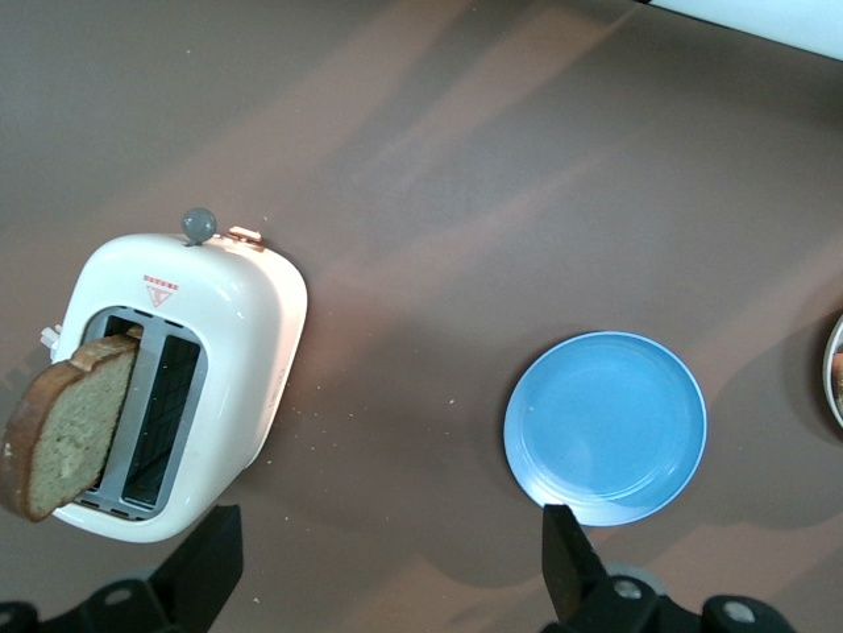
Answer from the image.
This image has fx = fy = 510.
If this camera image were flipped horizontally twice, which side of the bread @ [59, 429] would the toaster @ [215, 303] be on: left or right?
Right

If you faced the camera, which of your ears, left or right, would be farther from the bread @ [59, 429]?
Left

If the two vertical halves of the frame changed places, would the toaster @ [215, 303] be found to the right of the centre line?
Yes

